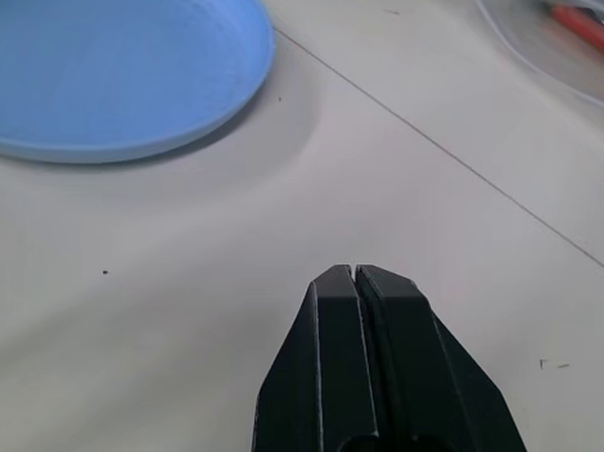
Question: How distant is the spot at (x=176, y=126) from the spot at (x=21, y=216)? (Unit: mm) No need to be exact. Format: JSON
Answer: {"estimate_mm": 81}

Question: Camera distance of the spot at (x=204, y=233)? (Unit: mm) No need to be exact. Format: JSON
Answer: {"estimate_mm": 210}

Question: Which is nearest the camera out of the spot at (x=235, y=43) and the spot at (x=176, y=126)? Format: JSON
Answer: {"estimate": "spot at (x=176, y=126)"}

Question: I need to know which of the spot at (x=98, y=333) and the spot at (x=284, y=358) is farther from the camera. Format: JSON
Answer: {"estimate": "spot at (x=98, y=333)"}

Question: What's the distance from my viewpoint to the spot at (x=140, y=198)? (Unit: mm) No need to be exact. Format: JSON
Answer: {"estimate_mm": 212}

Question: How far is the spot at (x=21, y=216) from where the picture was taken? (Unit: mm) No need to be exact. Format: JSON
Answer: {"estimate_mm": 192}

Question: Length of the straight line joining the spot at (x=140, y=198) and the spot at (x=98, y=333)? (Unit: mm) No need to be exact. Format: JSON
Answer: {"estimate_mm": 63}

